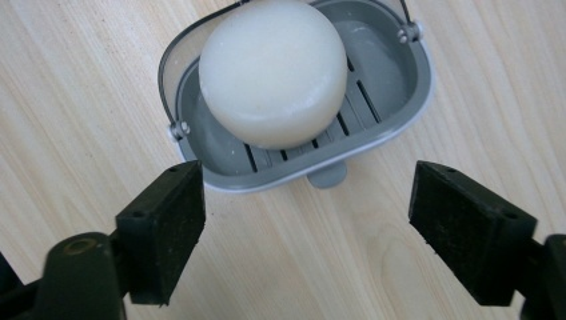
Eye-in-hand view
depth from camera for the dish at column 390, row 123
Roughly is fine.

approximately 15 centimeters

